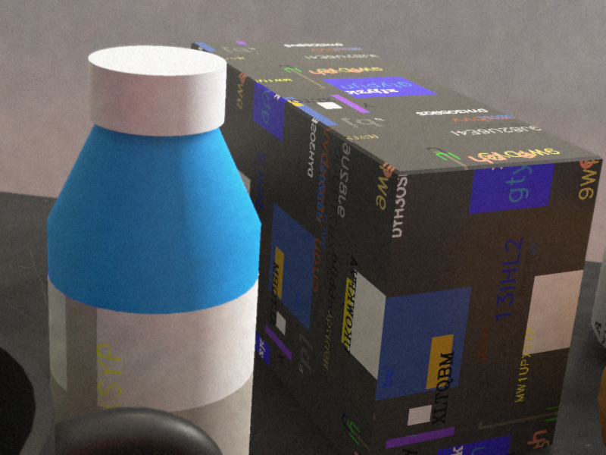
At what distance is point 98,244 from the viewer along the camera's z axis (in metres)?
0.218

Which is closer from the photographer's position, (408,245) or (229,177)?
(229,177)

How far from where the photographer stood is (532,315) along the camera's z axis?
0.295m

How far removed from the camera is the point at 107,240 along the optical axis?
21.7 cm

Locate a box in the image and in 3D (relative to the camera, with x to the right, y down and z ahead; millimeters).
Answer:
(407, 249), at (27, 6, 268)

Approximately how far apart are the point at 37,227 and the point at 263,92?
0.554 feet

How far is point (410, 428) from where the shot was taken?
11.45 inches

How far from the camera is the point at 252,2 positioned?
2.012 feet

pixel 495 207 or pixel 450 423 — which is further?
pixel 450 423

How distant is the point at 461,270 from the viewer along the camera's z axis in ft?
0.912

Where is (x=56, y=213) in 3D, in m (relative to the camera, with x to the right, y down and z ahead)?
(-0.055, -0.003, 0.229)

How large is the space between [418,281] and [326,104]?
7.4cm

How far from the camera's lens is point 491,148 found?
28.5 centimetres

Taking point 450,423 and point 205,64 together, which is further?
point 450,423

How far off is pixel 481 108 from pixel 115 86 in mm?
148

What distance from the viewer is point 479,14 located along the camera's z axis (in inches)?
23.43

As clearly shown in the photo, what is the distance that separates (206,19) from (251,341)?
41.1 cm

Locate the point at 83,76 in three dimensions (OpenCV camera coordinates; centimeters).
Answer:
(-13.8, -9.5, 64.6)
